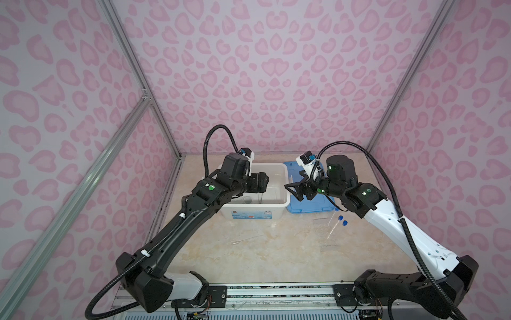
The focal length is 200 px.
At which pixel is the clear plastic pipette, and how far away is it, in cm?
(235, 243), 88.0 cm
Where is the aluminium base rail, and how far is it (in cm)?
(309, 300), 74.4 cm
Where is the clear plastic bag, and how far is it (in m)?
(325, 245), 0.843 m
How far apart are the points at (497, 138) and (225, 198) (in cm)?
82.0
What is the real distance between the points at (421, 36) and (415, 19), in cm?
7.2
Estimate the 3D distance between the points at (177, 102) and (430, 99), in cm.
113.1
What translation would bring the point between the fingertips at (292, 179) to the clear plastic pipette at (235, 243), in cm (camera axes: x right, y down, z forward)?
-22.9, 28.7, 15.8
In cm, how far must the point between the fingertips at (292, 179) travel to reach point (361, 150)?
25.3
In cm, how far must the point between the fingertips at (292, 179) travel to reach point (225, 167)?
28.1
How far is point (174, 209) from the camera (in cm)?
100.4
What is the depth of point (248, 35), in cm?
79.8
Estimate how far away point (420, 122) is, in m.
0.872
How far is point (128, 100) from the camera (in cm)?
83.3
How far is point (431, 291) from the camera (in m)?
0.412
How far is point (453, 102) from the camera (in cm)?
72.1
